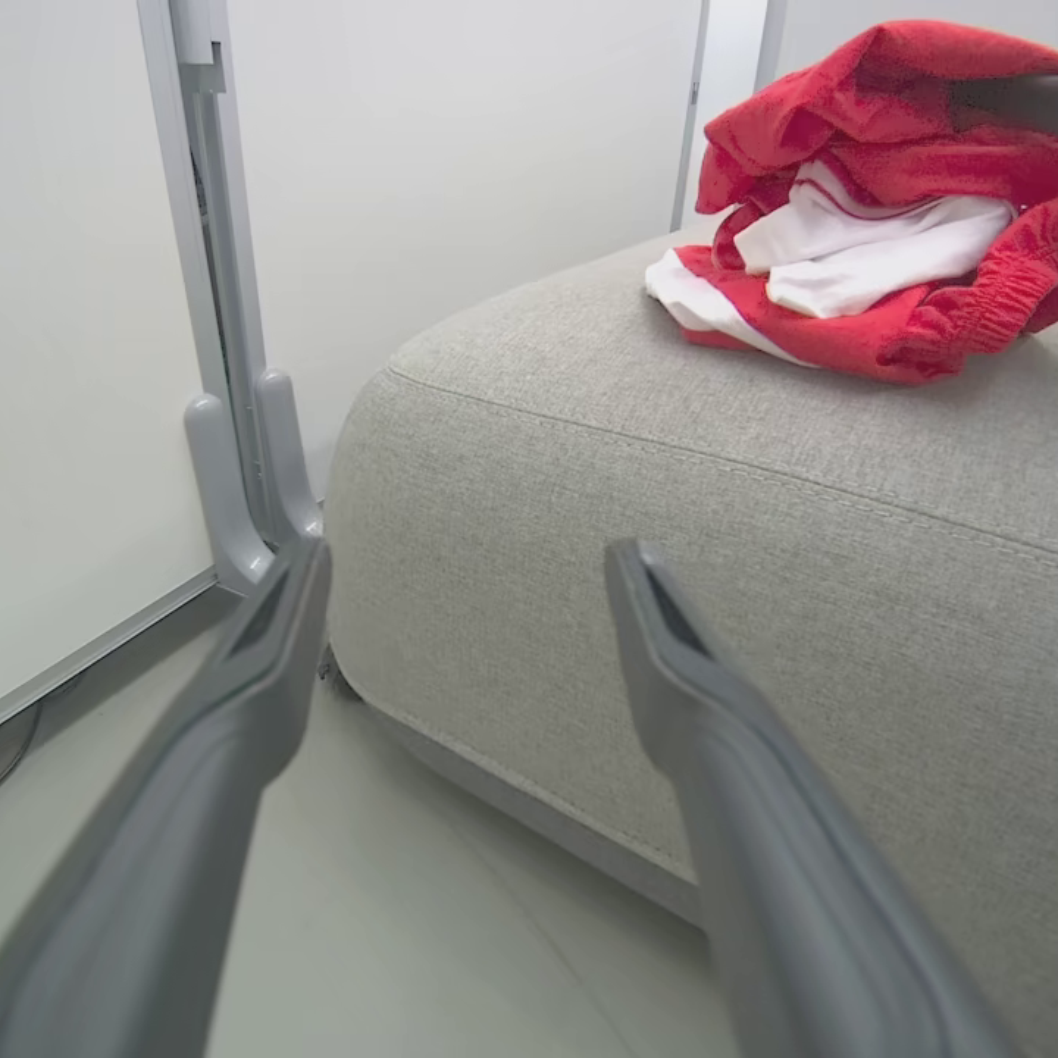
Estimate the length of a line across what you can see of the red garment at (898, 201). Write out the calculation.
Actual size ≈ 13.7 cm
Endpoints: (827, 59), (974, 353)
Size in the image = √((974 − 827)² + (353 − 59)²) = 329 px
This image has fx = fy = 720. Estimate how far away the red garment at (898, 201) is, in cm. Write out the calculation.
Distance = focal length × actual size / size in the image = 720 × 13.7 / 329 = 30.0 cm
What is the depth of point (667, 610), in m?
0.086
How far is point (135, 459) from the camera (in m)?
0.569
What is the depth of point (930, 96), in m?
0.294
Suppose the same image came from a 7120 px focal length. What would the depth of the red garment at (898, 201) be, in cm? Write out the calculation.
Distance = focal length × actual size / size in the image = 7120 × 13.7 / 329 = 296.5 cm
